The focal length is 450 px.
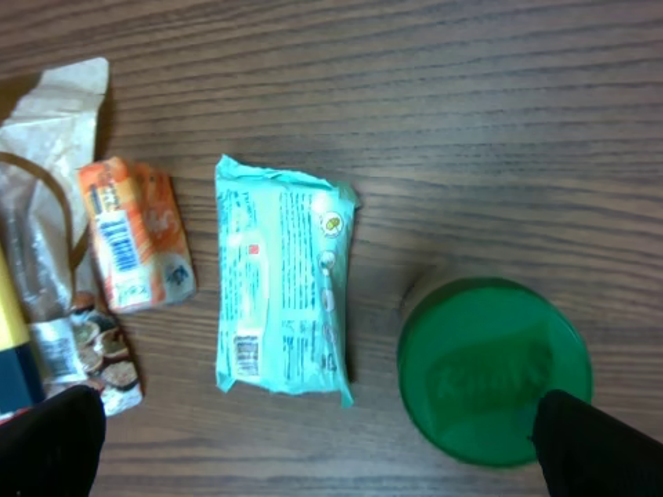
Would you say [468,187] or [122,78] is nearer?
[468,187]

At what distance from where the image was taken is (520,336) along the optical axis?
0.505 ft

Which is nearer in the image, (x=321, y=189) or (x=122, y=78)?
(x=321, y=189)

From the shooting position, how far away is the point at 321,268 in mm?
218

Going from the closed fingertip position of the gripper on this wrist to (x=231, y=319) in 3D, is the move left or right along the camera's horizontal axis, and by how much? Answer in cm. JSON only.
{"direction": "left", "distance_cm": 5.1}

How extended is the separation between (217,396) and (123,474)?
3.41 inches

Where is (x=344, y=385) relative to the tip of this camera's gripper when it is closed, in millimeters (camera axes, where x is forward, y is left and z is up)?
(137, -9, -37)

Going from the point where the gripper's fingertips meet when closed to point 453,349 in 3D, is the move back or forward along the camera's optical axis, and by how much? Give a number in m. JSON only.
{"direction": "forward", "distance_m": 0.063}

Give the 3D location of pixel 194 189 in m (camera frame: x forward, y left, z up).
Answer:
(0.260, 0.080, 0.034)

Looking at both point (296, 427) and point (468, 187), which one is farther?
point (296, 427)

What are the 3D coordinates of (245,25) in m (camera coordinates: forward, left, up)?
(0.248, 0.048, 0.125)

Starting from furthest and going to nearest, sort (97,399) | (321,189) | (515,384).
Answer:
(321,189) → (515,384) → (97,399)

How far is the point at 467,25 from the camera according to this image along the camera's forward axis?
0.751ft

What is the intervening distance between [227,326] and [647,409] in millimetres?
219

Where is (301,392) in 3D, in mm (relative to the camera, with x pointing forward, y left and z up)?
(257, 17, -83)

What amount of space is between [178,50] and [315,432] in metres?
0.235

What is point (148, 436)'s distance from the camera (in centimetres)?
27.7

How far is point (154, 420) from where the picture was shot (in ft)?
0.904

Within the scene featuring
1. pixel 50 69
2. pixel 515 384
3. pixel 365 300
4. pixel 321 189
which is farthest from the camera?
pixel 50 69

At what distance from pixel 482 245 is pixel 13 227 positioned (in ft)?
0.828

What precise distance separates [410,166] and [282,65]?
9.0 cm

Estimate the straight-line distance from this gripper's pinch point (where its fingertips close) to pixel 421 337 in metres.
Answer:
0.073

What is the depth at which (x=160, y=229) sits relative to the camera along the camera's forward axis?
0.773 feet

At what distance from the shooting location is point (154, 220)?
0.230 m

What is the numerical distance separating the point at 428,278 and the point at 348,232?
5.1cm

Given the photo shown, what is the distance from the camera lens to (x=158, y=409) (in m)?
0.274

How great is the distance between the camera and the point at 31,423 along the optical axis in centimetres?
7.3
